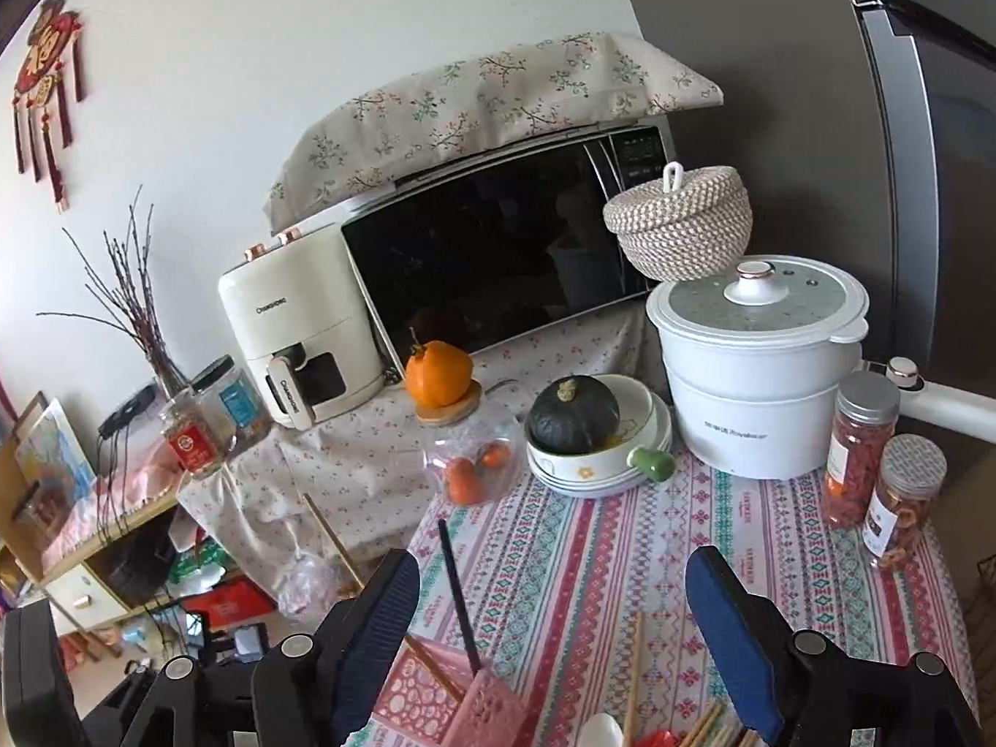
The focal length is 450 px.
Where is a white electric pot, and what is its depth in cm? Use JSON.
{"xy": [761, 340], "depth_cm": 33.9}
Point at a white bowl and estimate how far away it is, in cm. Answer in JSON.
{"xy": [634, 399], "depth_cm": 50.8}
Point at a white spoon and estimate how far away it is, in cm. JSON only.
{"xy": [598, 745], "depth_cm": 28.7}
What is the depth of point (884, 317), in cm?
46.9
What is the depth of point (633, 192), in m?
0.474
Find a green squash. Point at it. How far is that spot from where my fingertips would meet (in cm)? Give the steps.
Where the fingertips would meet: at (558, 561), depth ≈ 12.9 cm
Green squash: at (573, 415), depth ≈ 47.3 cm
Ahead = object depth − fingertip depth = 47.3 − 12.9 = 34.4 cm
Right of the fingertips ≈ 1.9 cm
Down from the fingertips ≈ -5.9 cm
Straight-line distance = √(ahead² + right² + down²) = √(34.4² + 1.9² + (-5.9)²) = 35.0 cm
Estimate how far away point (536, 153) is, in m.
0.488
